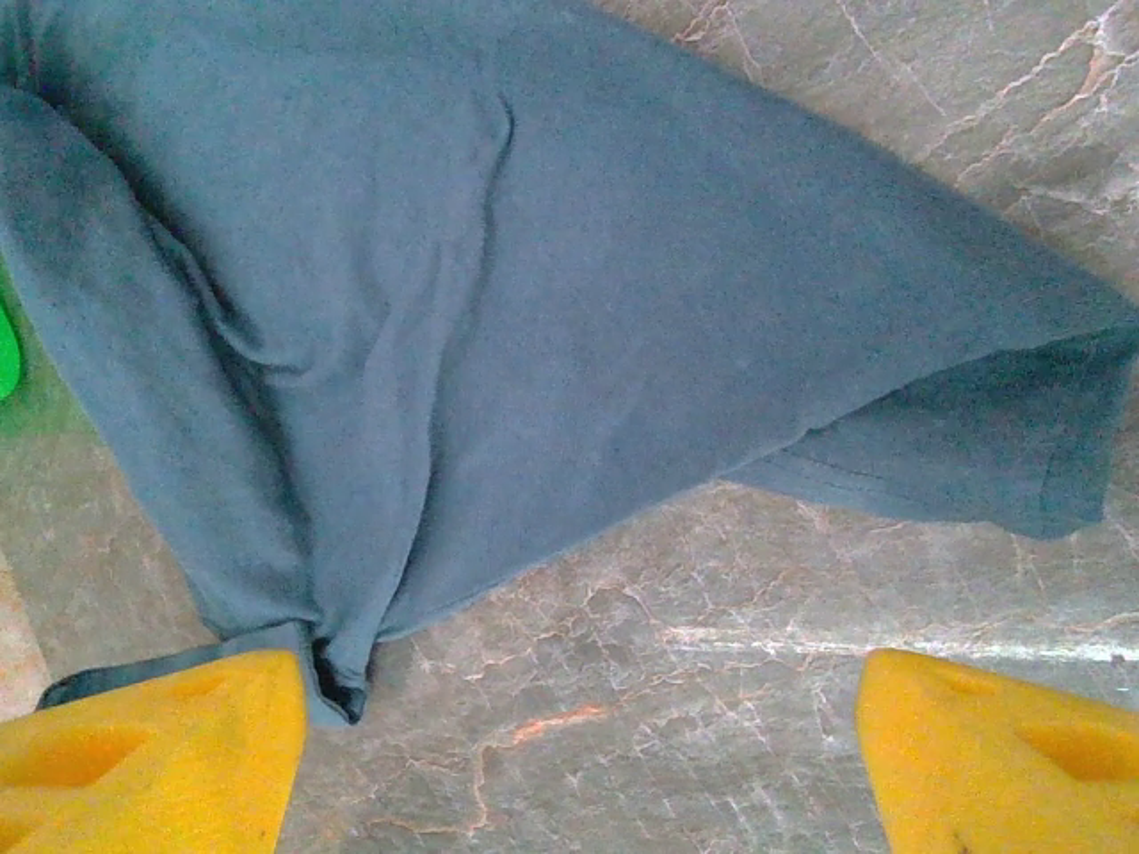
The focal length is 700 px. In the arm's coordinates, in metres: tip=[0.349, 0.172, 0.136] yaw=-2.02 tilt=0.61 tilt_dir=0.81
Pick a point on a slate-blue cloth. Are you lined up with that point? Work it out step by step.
Slate-blue cloth: pixel (536, 303)
Spot straight below the gripper: (817, 456)
Offset right in the picture ≈ -0.093 m
Offset up in the picture ≈ 0.035 m
Picture right, in the arm's axes = (cos(yaw), sin(yaw)) = (cos(-2.02), sin(-2.02)) = (-0.434, -0.901)
Picture up, in the arm's axes = (-sin(yaw), cos(yaw)) = (0.901, -0.434)
Move = offset right * picture right + offset up * picture up = -0.093 * (-0.434, -0.901) + 0.035 * (0.901, -0.434) = (0.072, 0.069) m
Target = tip + move = (0.349, 0.172) + (0.072, 0.069) = (0.421, 0.241) m
Length of the move = sqrt(0.072^2 + 0.069^2) = 0.100 m
Lined up (within 0.02 m)? 0.100 >= 0.02, so no
